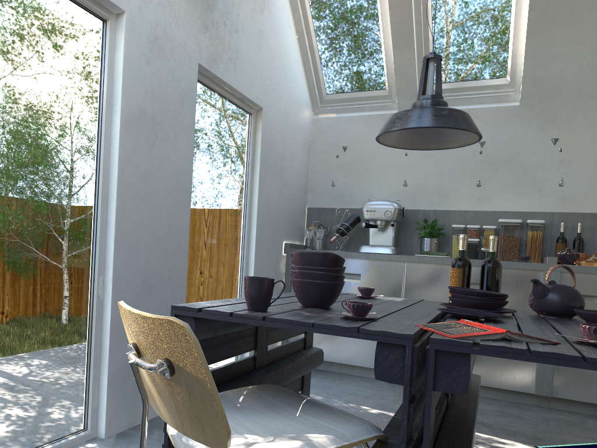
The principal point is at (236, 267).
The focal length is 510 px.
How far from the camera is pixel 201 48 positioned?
124 inches

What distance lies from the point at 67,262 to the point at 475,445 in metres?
2.38

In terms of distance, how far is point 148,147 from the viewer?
2.74 meters

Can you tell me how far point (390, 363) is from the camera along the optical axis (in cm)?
138

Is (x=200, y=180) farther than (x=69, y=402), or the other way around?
(x=200, y=180)

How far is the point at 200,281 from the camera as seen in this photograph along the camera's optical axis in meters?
3.46

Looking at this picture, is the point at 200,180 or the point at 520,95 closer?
the point at 200,180

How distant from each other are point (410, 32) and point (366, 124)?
2.95ft

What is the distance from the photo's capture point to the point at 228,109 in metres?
3.65

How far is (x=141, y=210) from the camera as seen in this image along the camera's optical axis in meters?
2.72

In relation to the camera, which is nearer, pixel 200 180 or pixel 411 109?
pixel 411 109

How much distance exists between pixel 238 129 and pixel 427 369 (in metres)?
2.83

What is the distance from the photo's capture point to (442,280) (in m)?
3.99

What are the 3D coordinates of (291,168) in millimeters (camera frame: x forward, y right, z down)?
(4616, 514, -893)

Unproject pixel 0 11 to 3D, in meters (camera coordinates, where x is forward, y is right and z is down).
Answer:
(2.00, -0.91, -1.00)

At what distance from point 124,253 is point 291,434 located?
1.48 metres

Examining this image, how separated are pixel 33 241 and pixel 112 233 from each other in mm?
428

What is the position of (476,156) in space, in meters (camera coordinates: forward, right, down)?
(4.38, 2.08, -0.95)

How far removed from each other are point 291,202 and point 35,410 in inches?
120

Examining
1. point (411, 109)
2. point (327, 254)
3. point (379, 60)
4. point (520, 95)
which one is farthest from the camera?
point (379, 60)

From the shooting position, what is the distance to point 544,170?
13.6ft

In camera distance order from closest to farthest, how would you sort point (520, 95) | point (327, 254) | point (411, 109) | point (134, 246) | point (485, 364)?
point (327, 254)
point (411, 109)
point (134, 246)
point (485, 364)
point (520, 95)

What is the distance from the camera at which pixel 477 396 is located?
7.14 ft
